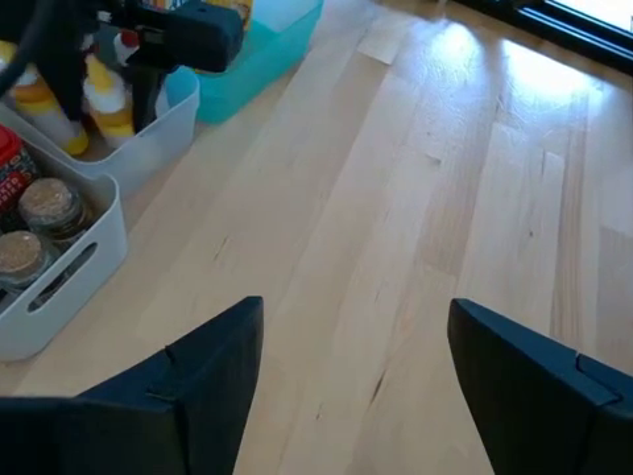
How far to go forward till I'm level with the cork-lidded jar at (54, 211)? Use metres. 0.184 m
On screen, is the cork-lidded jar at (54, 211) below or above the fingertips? above
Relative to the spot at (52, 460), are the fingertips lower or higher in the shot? higher
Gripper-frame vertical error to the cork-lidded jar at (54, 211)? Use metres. down 0.025 m
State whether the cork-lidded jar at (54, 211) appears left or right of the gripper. left
